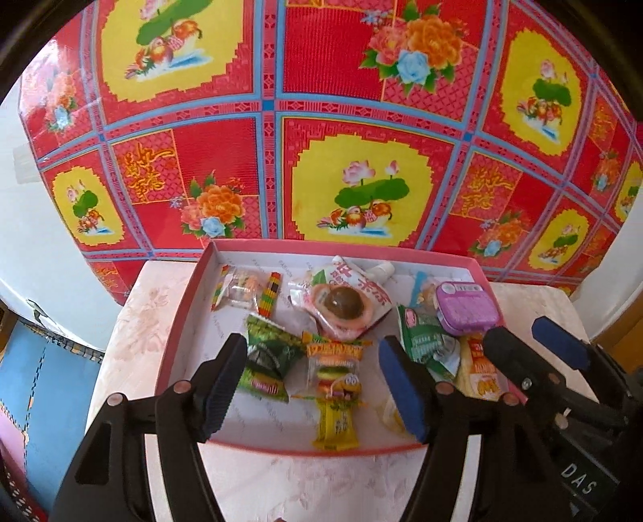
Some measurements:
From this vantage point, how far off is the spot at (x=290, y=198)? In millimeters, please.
189

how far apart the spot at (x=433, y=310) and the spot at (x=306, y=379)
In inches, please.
4.6

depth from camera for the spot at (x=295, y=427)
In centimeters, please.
14.6

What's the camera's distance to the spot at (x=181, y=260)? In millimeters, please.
244

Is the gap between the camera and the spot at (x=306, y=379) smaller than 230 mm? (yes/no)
Yes.

